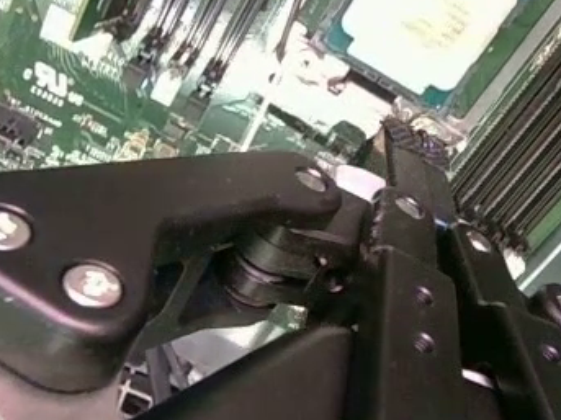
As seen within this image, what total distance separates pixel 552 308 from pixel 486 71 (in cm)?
11.5

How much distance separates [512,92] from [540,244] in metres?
0.064

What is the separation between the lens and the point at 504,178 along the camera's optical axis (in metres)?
0.225

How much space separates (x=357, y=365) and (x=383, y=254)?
0.025m

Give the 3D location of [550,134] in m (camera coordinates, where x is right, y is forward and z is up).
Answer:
(0.094, 0.217, 0.026)

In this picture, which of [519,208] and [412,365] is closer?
[412,365]

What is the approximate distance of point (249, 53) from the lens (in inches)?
8.40

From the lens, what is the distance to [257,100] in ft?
0.731

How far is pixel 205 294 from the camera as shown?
107mm

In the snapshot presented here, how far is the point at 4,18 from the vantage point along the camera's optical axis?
218 mm

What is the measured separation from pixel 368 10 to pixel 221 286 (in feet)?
0.386

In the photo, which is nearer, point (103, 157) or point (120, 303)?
point (120, 303)

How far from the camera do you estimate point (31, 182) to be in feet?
0.265

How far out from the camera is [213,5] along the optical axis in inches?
8.08

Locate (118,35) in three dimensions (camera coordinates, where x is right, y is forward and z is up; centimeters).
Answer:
(-4.9, 20.5, 5.4)

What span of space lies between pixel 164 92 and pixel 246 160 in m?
0.104

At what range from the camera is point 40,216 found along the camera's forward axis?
0.076 meters

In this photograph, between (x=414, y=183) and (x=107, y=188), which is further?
(x=414, y=183)

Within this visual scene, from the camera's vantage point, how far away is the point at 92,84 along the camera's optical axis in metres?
0.227

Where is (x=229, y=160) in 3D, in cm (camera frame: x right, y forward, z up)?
(-0.8, 10.7, 0.8)

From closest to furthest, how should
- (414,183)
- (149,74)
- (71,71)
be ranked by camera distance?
1. (414,183)
2. (149,74)
3. (71,71)

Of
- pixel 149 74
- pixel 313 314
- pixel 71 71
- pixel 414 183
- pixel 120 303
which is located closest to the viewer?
pixel 120 303

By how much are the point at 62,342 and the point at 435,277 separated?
55mm
